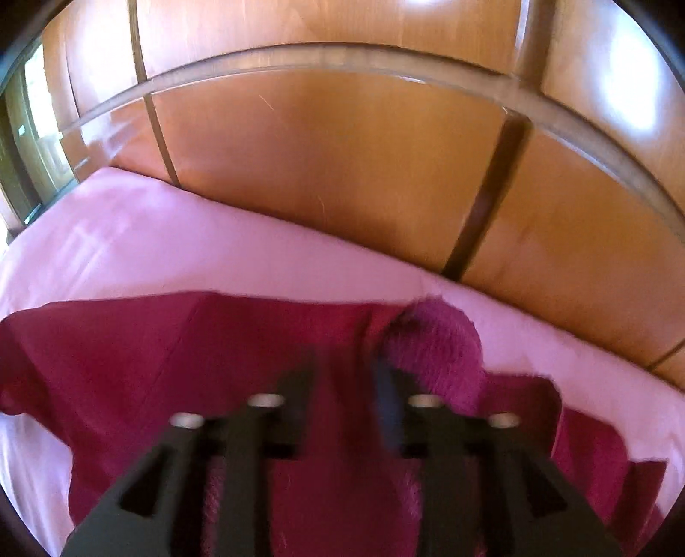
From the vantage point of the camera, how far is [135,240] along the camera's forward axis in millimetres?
251

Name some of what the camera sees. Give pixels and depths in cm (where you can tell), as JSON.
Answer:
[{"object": "fuzzy red cuff", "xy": [437, 343]}, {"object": "dark red garment", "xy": [223, 356], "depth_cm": 17.6}, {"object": "pink sheet", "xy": [180, 240], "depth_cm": 25.0}, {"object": "wooden headboard", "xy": [334, 163], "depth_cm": 23.3}]

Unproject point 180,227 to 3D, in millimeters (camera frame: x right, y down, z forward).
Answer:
(-186, -71, 263)

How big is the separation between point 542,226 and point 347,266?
0.587ft

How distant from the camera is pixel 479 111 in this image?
14.0 cm

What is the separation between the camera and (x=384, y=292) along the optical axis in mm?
223

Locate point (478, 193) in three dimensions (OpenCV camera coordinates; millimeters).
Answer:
(114, -79, 189)

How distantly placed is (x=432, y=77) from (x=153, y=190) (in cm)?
39.4

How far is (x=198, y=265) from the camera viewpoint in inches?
9.04

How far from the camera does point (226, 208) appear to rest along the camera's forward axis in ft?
0.930

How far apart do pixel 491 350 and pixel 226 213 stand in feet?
1.000

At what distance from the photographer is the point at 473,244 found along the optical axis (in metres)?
0.225

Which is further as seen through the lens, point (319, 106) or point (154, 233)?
point (154, 233)

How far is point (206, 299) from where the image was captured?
20.4 cm

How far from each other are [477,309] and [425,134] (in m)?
0.155

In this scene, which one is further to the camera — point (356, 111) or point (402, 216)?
point (402, 216)

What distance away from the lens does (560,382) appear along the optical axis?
0.170 metres
